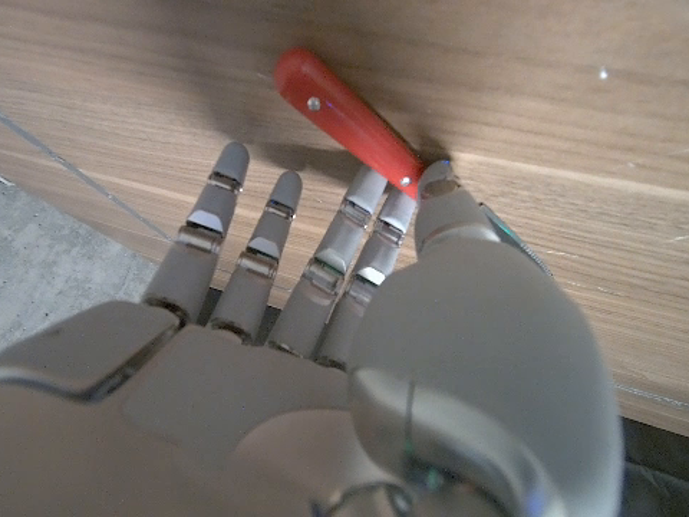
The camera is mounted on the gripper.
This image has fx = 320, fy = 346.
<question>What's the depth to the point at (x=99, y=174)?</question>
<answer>around 28.8 cm</answer>
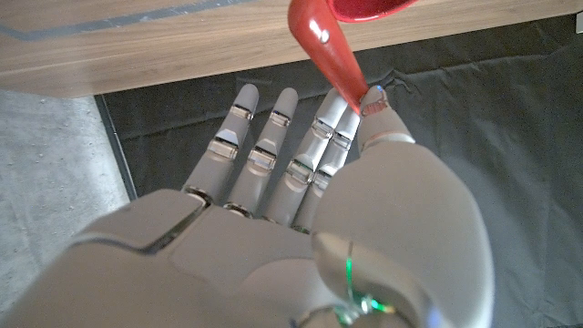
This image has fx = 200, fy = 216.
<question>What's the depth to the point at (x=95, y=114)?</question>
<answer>around 55.1 cm</answer>
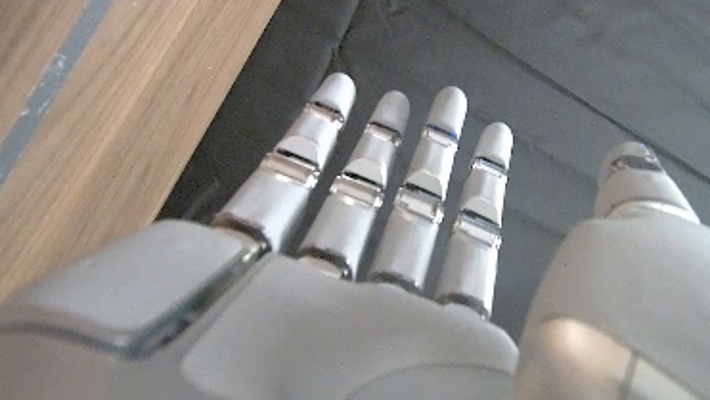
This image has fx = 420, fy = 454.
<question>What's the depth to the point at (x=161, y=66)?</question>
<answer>around 37.0 cm</answer>
